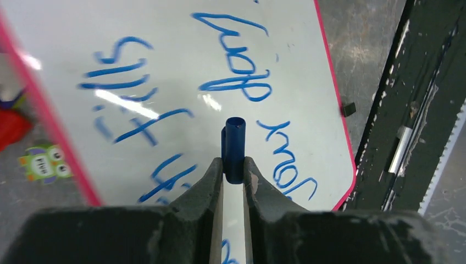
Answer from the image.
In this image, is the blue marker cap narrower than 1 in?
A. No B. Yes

B

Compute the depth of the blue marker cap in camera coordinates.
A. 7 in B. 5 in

B

